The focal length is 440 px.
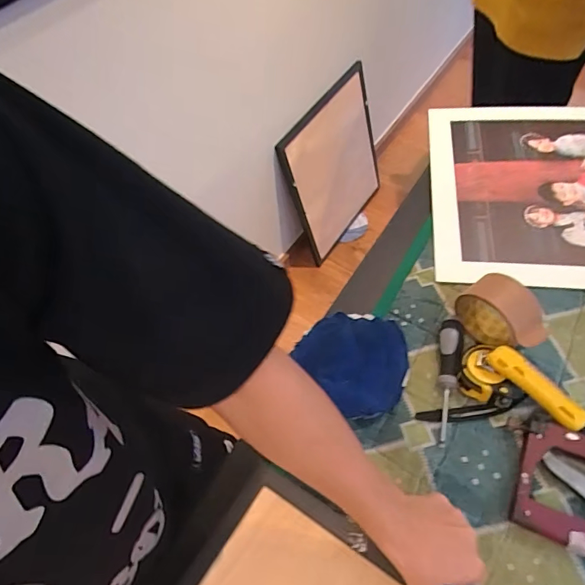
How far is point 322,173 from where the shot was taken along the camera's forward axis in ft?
4.901

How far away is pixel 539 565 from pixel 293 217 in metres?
1.233

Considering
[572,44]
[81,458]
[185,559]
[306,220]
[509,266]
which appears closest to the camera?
[81,458]

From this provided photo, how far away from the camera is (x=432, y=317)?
2.041 feet

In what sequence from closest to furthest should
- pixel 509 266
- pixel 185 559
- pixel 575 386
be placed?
pixel 185 559
pixel 575 386
pixel 509 266

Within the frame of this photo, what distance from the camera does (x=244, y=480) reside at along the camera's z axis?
52.2cm

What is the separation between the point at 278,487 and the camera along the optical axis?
20.09 inches

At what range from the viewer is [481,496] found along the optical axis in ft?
1.614

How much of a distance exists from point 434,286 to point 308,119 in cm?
82.7

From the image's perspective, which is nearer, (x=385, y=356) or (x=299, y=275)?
(x=385, y=356)

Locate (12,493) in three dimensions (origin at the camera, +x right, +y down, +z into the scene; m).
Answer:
(-0.135, 0.097, 0.215)

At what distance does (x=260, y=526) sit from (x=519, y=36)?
3.791 ft

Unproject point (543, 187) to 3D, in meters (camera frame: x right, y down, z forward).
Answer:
(0.406, -0.170, 0.718)

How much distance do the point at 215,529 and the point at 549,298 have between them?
52.6cm

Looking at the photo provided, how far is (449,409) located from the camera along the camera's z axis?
21.55 inches

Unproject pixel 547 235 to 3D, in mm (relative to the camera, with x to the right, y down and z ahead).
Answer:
(386, -86, 673)

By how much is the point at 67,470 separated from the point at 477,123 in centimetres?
85.0

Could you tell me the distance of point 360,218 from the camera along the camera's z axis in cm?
175.3

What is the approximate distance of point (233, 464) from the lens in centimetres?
54.2

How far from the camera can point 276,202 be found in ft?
4.891

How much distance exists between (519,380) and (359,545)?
25.7 centimetres

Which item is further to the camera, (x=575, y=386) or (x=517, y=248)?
(x=517, y=248)

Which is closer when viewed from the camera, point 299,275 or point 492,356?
point 492,356
